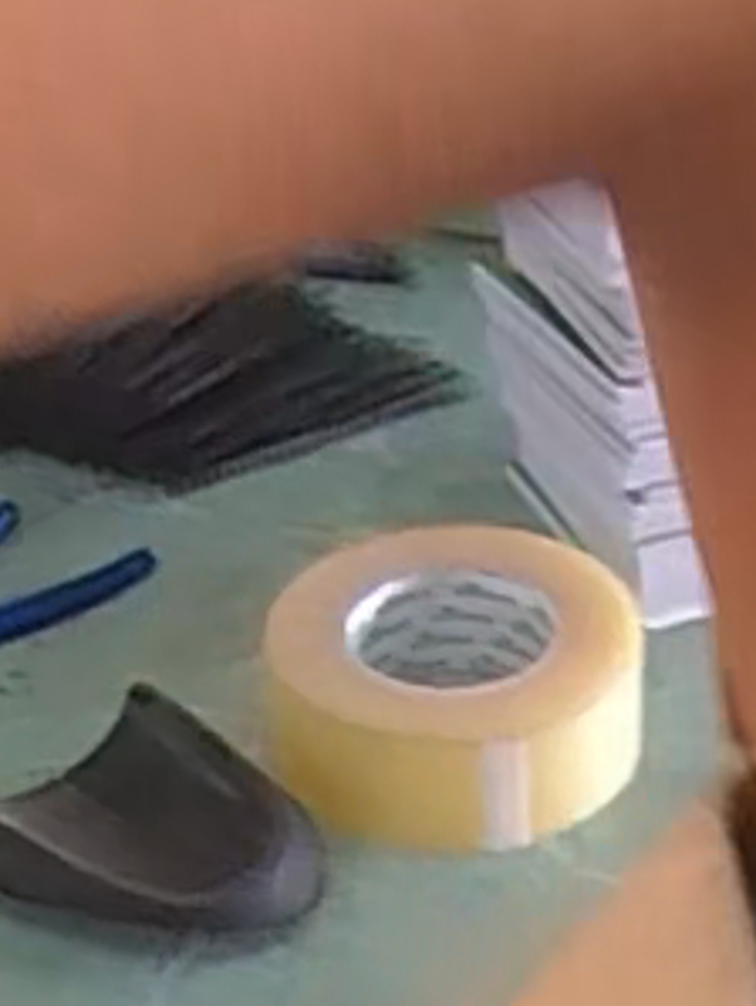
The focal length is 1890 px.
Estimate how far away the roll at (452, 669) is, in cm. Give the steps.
Endpoints: (262, 687), (643, 687)
Physical size ≈ 13.7 cm
Size in pixels = 643 - 262 = 381 px
Distance = focal length * physical size / size in pixels = 1890 * 13.7 / 381 = 68.0 cm
